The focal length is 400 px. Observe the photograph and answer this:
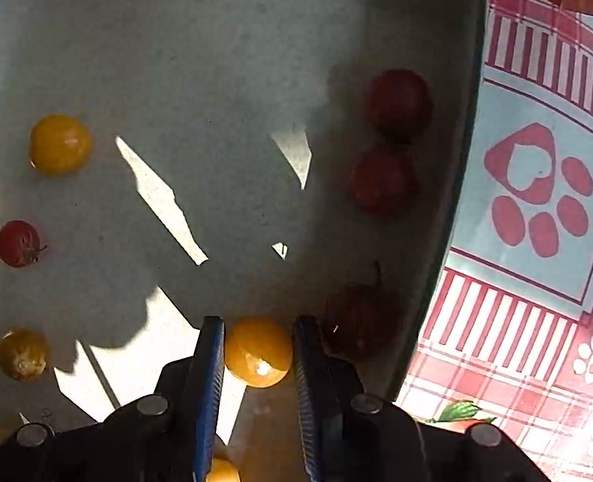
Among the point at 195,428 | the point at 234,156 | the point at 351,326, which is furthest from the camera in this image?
the point at 234,156

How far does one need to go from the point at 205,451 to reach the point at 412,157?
0.325 ft

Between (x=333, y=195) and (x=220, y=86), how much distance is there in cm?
5.7

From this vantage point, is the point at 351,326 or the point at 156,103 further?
the point at 156,103

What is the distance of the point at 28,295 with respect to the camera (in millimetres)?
147

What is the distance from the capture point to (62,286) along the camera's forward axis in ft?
0.47

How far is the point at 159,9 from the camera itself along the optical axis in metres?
0.14

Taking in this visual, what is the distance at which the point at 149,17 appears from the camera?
138mm

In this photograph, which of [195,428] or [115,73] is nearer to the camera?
[195,428]

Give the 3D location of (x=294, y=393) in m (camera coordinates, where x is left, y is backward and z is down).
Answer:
(0.000, -0.132, 0.053)

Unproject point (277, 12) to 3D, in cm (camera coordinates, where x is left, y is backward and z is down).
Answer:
(0.5, -13.1, -8.4)

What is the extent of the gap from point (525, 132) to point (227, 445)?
156 mm

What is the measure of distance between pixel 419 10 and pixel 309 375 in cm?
12.3

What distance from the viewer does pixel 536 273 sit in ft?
0.40

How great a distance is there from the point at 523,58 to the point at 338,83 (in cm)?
7.4

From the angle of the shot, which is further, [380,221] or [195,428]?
[380,221]

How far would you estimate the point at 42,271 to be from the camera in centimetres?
14.6

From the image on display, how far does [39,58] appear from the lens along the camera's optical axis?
0.15 m

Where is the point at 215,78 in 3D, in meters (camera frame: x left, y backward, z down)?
(0.028, -0.135, -0.059)

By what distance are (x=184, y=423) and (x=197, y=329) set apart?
2.56 inches

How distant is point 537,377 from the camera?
0.400 feet

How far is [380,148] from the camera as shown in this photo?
4.55 inches

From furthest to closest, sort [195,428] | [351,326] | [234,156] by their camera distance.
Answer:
[234,156] → [351,326] → [195,428]
